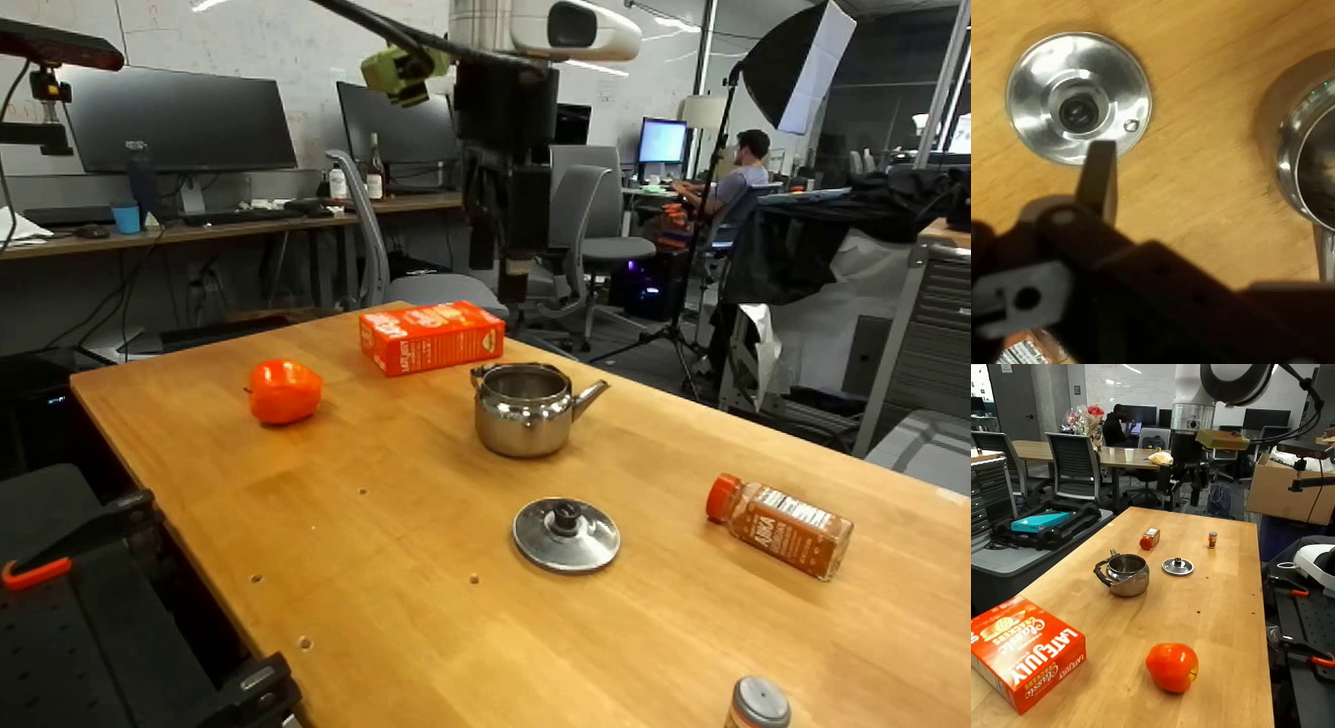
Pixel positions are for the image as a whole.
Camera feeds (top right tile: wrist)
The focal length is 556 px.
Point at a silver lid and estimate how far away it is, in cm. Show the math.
Location: (1079, 85)
Endpoints: (1008, 115), (1147, 78)
Size in pixels = sqrt((1147 - 1008)^2 + (115 - 78)^2) = 144 px
Actual size: about 9.4 cm
Depth = focal length * actual size / size in pixels = 556 * 9.4 / 144 = 36.3 cm
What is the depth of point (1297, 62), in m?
0.379
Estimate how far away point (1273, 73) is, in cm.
38.1
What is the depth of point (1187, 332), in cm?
7.7
